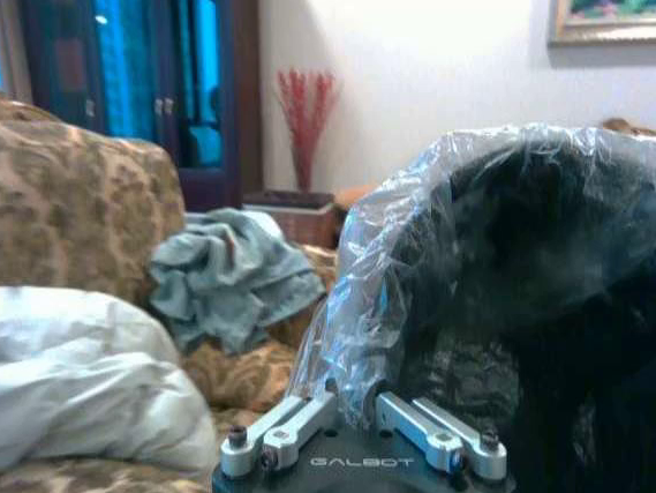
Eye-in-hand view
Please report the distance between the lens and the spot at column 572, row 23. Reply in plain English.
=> The distance from the camera to the spot at column 572, row 23 is 216 cm.
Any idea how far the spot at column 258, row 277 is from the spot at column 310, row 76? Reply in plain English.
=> The real-world distance between the spot at column 258, row 277 and the spot at column 310, row 76 is approximately 170 cm.
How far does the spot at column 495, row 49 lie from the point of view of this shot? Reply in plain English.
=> Relative to the camera, the spot at column 495, row 49 sits at a depth of 228 cm.
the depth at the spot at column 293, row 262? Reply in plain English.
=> The distance from the camera to the spot at column 293, row 262 is 115 cm.
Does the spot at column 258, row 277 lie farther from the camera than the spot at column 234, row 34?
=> Nope
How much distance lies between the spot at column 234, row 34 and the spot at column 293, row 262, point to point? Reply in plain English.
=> The real-world distance between the spot at column 234, row 34 and the spot at column 293, row 262 is approximately 154 cm.
